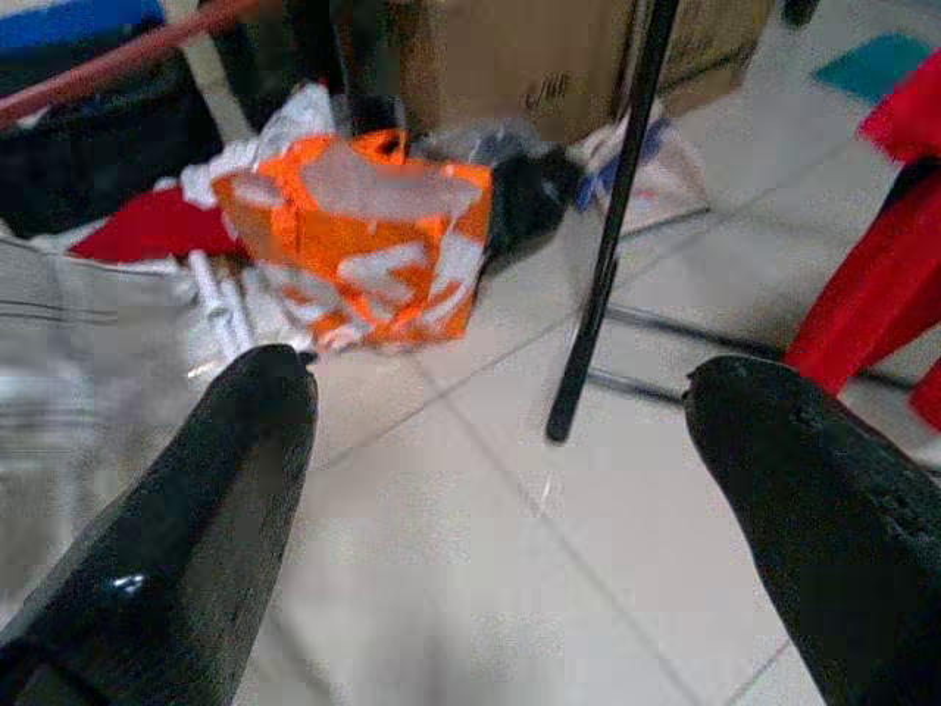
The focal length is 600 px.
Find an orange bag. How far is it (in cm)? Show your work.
Location: (368, 236)
Edge pixels: (247, 247), (487, 230)
Size in pixels = √((487 - 247)² + (247 - 230)²) = 241 px
True size ≈ 34.1 cm
Depth = focal length · true size / size in pixels = 600 · 34.1 / 241 = 84.9 cm
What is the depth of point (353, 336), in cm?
93.5
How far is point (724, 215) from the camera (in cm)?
116.7
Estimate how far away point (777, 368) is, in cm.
8.9
